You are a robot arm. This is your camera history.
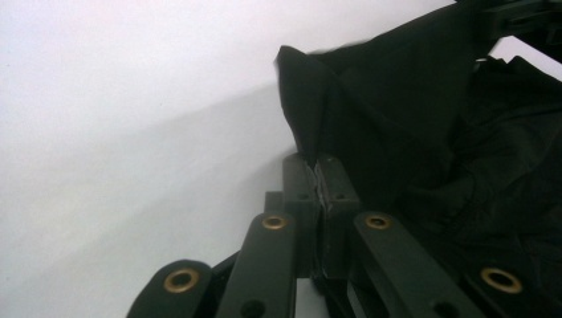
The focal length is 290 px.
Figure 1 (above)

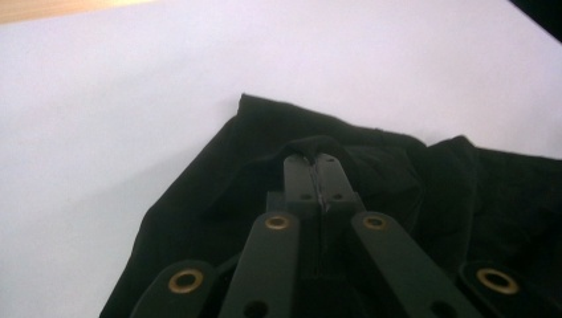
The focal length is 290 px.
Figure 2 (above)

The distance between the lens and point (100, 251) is 14.2 centimeters.
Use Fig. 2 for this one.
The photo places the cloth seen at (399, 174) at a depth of 18.0 centimeters.
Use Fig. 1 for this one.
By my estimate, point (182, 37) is 23.4 centimeters from the camera.
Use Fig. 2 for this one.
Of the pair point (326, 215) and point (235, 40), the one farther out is point (235, 40).
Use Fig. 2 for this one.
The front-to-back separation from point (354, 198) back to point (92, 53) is 11.2 centimeters.
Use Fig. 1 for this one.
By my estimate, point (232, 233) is 14.9 centimeters from the camera.
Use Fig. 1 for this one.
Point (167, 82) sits 20.1 centimeters from the camera.
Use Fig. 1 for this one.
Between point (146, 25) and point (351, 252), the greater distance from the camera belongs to point (146, 25).
